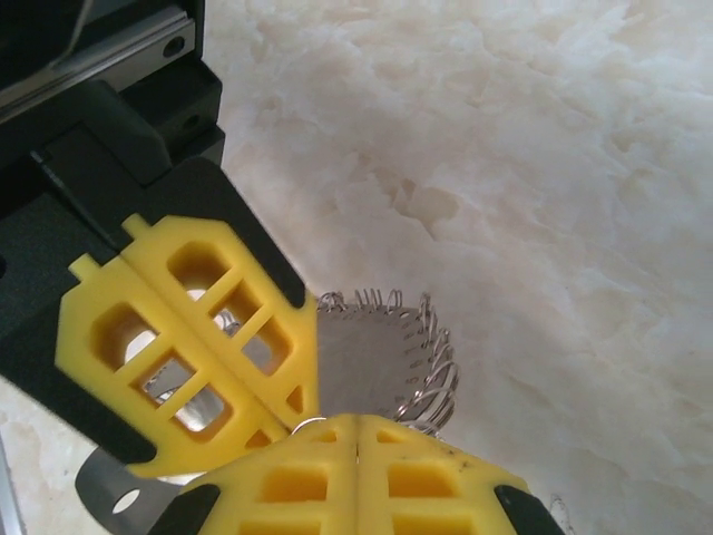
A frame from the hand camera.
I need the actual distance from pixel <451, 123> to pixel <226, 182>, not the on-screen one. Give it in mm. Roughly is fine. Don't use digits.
Two hundred thirteen millimetres.

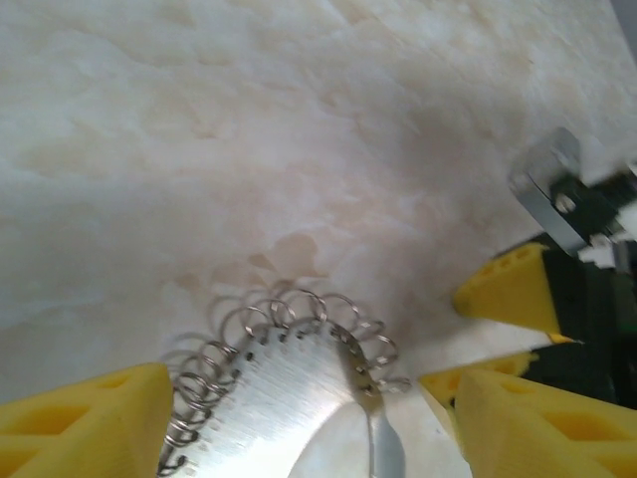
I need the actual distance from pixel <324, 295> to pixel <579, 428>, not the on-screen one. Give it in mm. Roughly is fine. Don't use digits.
One hundred forty-four millimetres.

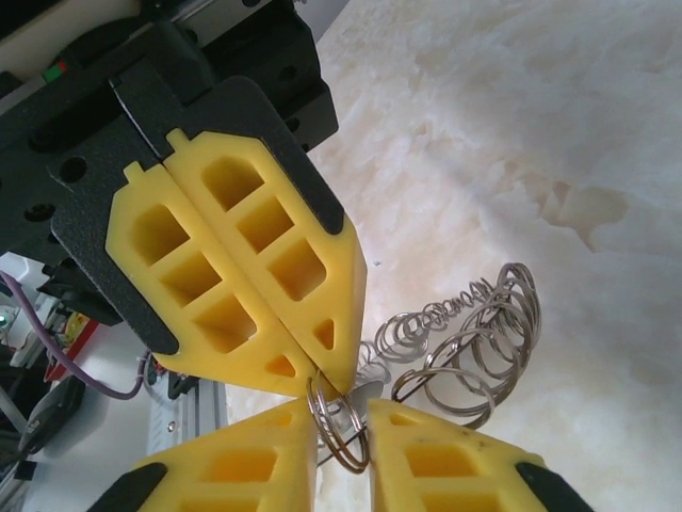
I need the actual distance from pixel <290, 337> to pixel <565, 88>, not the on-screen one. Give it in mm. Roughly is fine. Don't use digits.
Two hundred twenty-eight millimetres.

